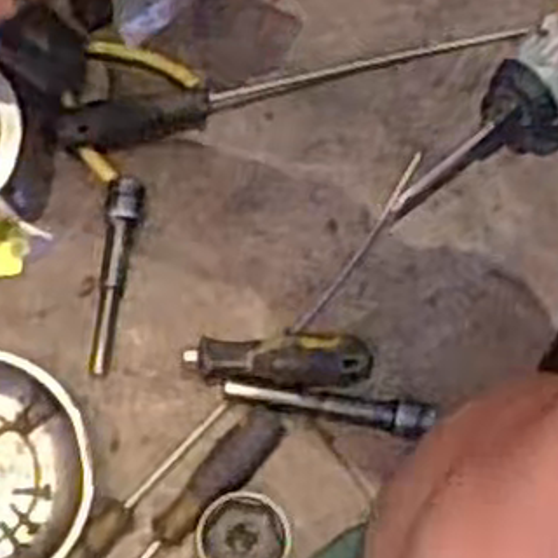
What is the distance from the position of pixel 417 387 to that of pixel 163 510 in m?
0.172

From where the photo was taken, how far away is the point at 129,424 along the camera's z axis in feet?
2.456

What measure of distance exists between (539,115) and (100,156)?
27.1cm

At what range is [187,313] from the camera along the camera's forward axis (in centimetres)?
77.0

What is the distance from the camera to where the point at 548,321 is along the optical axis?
77.9 centimetres

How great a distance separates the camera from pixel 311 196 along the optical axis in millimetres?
800

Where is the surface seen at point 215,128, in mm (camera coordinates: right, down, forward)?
(-41, -96, 807)

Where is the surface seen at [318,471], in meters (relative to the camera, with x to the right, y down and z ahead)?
(0.024, 0.117, 0.753)

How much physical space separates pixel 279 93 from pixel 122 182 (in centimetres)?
12.0

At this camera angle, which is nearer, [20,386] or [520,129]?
[20,386]

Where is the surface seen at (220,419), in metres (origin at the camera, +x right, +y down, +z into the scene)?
(-0.035, 0.085, 0.752)

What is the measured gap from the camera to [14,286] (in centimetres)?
76.7

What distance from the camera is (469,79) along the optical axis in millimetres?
825

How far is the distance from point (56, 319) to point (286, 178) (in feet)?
0.565

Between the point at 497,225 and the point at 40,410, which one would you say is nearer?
the point at 40,410

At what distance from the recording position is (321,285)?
2.564 ft

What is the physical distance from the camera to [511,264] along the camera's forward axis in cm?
79.3

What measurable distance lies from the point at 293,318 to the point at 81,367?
0.135 metres

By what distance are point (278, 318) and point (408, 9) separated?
22.8 centimetres

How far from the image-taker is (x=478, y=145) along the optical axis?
800 mm
